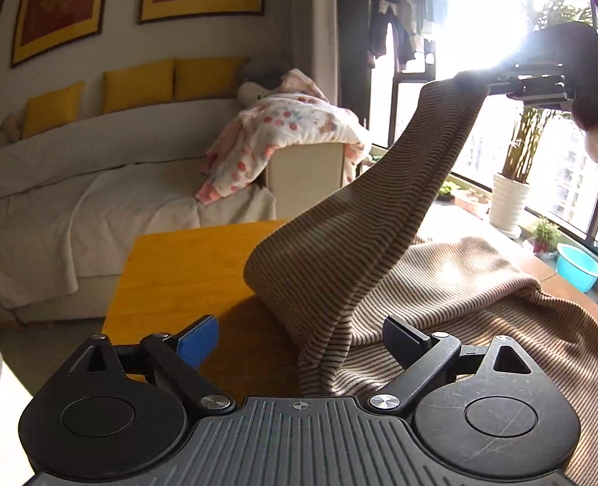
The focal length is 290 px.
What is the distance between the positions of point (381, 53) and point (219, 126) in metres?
1.800

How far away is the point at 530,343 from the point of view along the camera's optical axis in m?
0.172

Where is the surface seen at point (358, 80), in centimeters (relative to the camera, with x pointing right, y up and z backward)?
(28.0, 76.7, -118.3)

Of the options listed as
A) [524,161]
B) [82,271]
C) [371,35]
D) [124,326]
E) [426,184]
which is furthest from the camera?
[371,35]

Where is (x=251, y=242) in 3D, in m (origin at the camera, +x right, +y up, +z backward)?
(-0.061, 0.001, -0.366)

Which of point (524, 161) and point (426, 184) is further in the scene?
point (524, 161)

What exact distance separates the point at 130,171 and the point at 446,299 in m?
1.127

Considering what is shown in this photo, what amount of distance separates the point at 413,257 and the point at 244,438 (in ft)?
0.904

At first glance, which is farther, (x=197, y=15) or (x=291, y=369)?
(x=197, y=15)

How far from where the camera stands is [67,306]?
28.52 inches

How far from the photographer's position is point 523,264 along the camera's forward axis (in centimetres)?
33.2

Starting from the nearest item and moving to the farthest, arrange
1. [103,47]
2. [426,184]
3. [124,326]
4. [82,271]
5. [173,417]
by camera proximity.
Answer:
[173,417]
[426,184]
[124,326]
[82,271]
[103,47]

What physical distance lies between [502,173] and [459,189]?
61.1 centimetres

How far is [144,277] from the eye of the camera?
0.938 ft

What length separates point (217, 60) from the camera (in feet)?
3.923

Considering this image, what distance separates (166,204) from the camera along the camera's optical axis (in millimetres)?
735

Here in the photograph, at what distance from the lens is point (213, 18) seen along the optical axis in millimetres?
1126

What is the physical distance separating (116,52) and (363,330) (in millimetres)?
1708

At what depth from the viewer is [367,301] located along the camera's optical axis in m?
0.234

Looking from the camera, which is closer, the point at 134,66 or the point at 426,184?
the point at 426,184

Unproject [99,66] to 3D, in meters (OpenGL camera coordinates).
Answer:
(-1.069, 0.958, -1.038)

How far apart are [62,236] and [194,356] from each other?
0.833 metres

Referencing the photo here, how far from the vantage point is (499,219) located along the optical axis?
1608 mm
